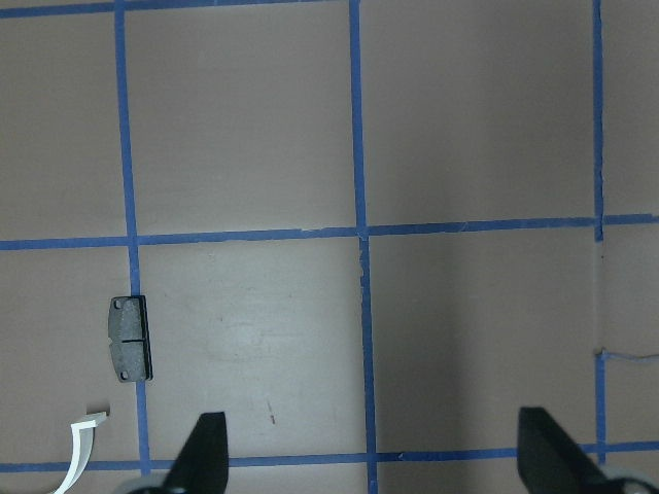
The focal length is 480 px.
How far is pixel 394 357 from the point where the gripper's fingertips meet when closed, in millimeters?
348

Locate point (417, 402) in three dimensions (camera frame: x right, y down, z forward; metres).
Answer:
(0.088, 0.165, 0.501)

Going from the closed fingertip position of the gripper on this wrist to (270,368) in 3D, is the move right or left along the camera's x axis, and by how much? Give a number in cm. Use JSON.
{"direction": "left", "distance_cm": 7.9}

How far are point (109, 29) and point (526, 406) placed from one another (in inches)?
23.00

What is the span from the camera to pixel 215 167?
494 mm

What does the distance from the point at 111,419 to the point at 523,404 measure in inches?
17.18

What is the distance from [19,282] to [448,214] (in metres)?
0.457

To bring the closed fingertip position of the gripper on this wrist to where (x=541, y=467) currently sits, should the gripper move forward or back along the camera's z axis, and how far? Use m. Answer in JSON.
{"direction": "back", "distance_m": 0.031}

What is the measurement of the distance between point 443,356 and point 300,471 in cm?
19.6

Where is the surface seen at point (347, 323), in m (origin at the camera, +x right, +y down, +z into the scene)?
(0.014, 0.081, 0.499)

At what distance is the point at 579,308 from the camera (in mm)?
494

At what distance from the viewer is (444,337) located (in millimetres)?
498

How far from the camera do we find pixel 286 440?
50.5 centimetres

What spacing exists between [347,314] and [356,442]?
5.37 inches

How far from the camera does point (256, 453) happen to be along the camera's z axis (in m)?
0.506

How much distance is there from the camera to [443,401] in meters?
0.500

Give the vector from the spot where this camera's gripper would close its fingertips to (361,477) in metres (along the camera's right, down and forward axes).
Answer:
(0.018, 0.187, 0.345)

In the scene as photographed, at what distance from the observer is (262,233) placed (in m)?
0.496

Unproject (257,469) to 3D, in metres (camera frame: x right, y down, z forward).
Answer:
(-0.081, 0.239, 0.507)

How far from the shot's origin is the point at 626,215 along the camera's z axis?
0.489 m

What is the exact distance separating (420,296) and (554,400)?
0.585 ft

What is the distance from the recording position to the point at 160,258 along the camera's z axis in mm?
499
